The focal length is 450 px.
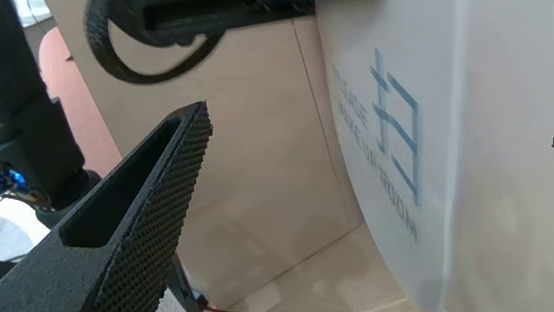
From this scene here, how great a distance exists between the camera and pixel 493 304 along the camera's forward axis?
777 mm

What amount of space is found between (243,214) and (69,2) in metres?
0.532

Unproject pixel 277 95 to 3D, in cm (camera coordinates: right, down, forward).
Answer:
(0.4, -12.0, 90.5)

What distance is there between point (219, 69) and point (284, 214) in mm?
399

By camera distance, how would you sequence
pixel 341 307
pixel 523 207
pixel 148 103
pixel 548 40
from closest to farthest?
pixel 548 40, pixel 523 207, pixel 148 103, pixel 341 307

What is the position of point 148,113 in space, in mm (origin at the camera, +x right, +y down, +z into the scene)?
(-215, -72, 810)

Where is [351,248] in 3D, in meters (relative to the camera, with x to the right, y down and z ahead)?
(0.194, 0.238, 1.162)

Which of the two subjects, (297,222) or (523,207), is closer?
(523,207)

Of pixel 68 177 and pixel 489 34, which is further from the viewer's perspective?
pixel 68 177

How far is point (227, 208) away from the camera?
0.986 m

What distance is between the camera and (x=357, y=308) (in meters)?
1.050

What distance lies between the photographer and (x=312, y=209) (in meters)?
1.111

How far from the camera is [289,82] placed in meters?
0.902

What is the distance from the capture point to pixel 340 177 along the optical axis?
3.586 ft

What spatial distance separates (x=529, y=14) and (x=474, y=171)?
0.275 metres

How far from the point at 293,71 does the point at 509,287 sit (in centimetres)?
54.8

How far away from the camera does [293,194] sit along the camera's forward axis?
3.468ft

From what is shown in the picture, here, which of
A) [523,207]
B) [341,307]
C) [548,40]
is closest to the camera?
[548,40]

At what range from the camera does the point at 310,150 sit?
101.3cm

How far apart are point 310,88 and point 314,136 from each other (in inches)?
4.60

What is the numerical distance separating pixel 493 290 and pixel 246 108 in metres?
0.558

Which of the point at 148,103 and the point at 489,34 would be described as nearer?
the point at 489,34

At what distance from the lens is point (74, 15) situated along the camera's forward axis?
0.675m
